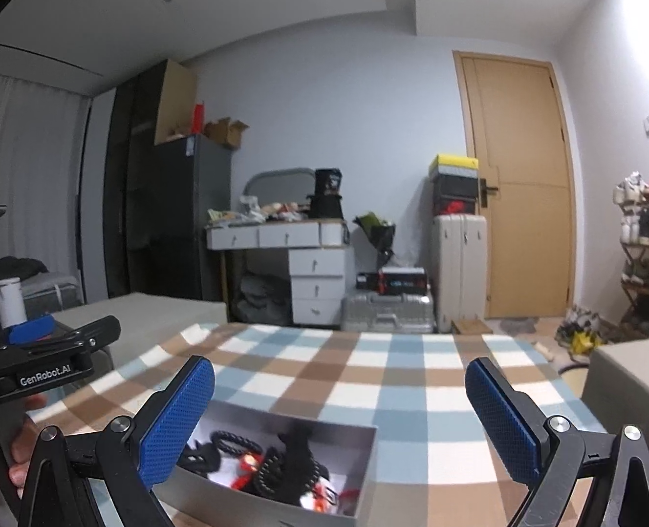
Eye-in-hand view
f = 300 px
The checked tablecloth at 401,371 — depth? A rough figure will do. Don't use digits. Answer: forty-three centimetres
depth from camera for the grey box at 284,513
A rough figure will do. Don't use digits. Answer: thirteen centimetres
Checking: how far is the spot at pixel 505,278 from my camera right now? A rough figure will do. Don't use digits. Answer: one hundred ninety-two centimetres
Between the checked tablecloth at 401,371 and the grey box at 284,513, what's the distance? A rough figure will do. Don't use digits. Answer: thirty-four centimetres
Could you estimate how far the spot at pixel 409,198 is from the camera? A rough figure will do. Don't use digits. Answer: two hundred three centimetres
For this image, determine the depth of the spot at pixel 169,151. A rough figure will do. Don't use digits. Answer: one hundred ninety-five centimetres
